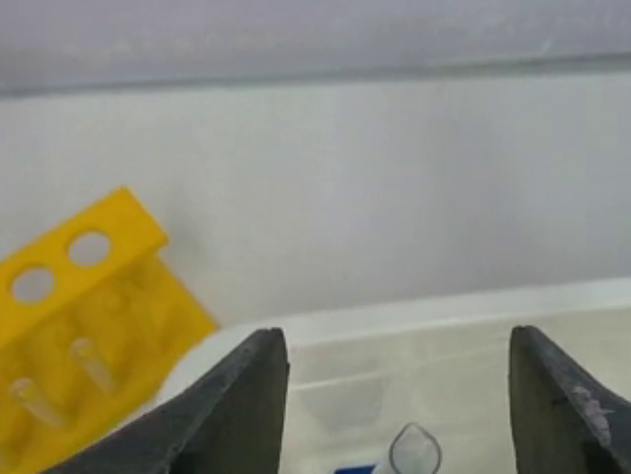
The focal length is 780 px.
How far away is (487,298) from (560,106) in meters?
0.311

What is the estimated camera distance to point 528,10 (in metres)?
0.559

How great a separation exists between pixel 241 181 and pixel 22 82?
0.169m

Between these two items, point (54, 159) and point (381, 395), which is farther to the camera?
point (54, 159)

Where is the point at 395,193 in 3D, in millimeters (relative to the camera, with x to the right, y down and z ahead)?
(56, -30, 532)

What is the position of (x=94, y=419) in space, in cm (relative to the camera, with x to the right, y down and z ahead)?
(-12.3, 10.2, 44.9)

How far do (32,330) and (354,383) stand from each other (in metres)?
0.162

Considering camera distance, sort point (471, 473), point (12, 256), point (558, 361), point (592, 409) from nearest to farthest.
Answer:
point (592, 409) → point (558, 361) → point (12, 256) → point (471, 473)

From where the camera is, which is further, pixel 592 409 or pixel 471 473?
pixel 471 473

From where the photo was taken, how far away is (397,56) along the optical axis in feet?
1.915

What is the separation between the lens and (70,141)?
54.0 cm

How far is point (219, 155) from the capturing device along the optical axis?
1.771 ft

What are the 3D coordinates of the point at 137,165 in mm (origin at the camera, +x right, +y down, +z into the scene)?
(-117, -48, 534)

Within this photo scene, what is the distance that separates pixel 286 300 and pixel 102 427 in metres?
0.130

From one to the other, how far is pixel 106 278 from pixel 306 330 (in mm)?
144

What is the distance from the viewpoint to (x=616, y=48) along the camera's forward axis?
60.4 cm

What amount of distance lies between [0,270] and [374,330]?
0.672ft

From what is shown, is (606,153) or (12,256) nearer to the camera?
(12,256)

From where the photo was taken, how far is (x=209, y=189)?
528 millimetres

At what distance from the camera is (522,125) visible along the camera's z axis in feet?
1.840

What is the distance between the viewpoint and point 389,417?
40.8 cm

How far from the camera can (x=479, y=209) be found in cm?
52.9

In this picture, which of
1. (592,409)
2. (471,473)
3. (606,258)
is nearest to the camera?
(592,409)
